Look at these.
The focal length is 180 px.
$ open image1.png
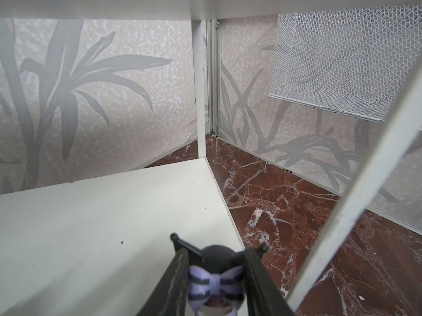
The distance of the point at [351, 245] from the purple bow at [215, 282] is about fifteen inches.
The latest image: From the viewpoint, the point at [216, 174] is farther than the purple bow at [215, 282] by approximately sixteen inches.
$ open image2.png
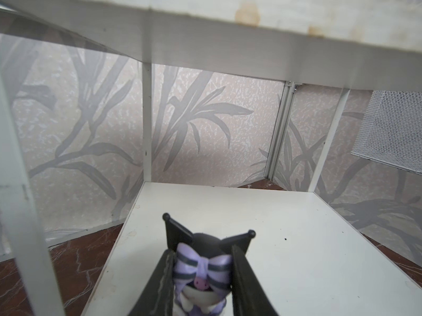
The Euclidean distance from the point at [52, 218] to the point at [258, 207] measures seventeen inches.
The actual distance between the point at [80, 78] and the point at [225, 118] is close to fifteen inches.
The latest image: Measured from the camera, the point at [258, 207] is ten inches away.
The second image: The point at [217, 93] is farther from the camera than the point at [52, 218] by six inches.
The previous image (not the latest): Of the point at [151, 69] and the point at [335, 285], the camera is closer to the point at [335, 285].
